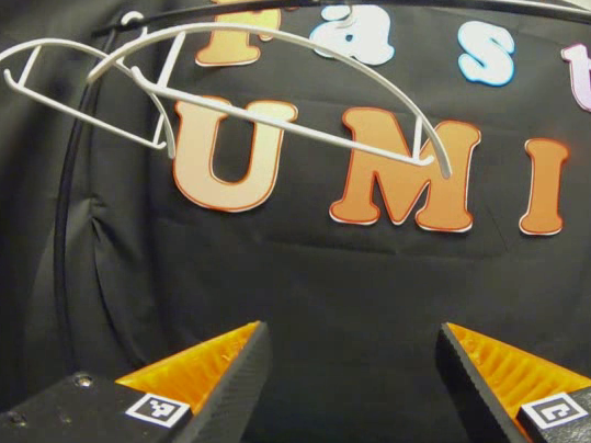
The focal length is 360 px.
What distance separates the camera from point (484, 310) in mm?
779

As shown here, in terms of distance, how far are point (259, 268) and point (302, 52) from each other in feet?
2.11

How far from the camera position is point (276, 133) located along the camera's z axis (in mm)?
829

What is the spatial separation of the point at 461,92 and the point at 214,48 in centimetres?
69.3

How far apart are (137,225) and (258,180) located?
14.80 inches

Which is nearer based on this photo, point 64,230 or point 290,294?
point 64,230

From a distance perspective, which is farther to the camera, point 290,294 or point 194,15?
point 290,294

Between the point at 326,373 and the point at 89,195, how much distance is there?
0.81 m

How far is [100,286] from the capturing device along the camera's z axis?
2.763ft

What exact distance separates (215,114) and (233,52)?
0.697ft

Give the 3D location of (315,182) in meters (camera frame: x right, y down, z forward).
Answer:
(0.046, -0.103, 0.818)

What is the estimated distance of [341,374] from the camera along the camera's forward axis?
82.3 cm

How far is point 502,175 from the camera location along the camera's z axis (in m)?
0.76

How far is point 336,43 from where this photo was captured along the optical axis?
32.08 inches

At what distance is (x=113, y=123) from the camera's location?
883 mm

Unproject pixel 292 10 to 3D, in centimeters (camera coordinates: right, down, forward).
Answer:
(-3.5, -66.7, 82.6)

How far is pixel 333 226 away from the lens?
812 mm

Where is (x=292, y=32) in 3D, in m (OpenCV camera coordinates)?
(-0.029, -0.579, 0.831)

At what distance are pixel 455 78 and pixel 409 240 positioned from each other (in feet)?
1.64

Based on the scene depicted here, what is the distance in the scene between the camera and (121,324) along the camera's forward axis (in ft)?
2.89
